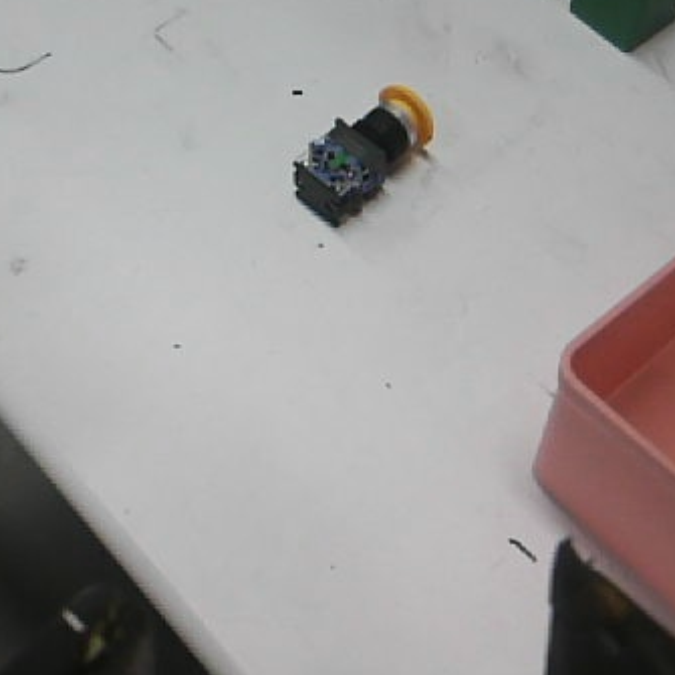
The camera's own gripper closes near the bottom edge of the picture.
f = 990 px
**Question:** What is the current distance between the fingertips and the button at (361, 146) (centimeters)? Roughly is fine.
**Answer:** About 43 centimeters.

